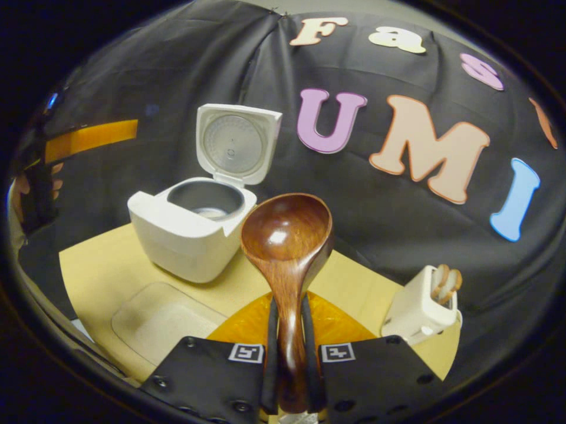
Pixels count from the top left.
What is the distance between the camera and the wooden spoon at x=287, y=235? Approximately 16.1 cm
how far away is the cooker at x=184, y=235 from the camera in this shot Approximately 27.8 cm
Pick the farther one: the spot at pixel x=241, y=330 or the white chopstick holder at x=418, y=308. The white chopstick holder at x=418, y=308
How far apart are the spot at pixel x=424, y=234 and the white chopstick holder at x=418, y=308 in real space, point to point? Approximately 34.8 cm
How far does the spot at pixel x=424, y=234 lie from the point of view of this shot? Approximately 49.5 cm
